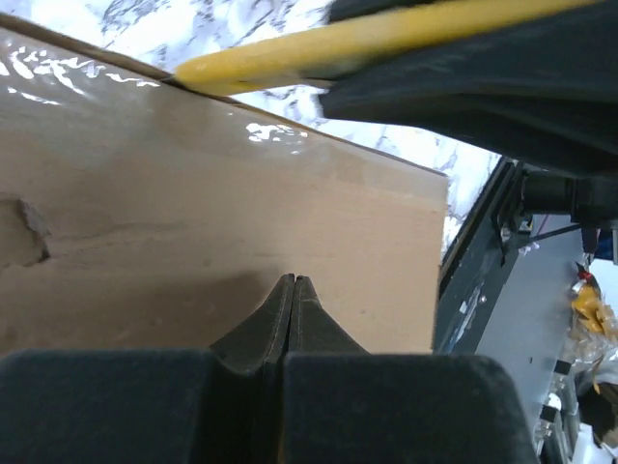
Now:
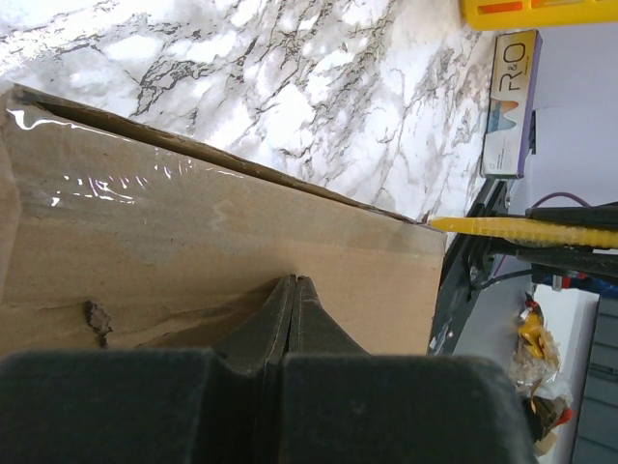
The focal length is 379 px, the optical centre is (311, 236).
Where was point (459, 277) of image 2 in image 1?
[489, 239]
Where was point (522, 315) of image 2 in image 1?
[575, 288]
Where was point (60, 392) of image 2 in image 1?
on the gripper
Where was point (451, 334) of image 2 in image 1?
[484, 299]
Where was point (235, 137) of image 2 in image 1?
hidden
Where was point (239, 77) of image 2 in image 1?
[208, 16]
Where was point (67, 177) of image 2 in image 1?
out of view
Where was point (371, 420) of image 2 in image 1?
on the gripper
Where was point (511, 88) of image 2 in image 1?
hidden
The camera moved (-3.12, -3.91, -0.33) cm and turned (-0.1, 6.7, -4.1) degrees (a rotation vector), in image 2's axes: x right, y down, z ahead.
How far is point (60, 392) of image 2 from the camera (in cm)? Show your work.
Same point in image 1: it moves with the camera, so can't triangulate
Depth by eye ≈ 3.2 cm
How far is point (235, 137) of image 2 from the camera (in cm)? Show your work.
Same point in image 1: hidden, so can't triangulate
Depth by eye ≈ 19.4 cm
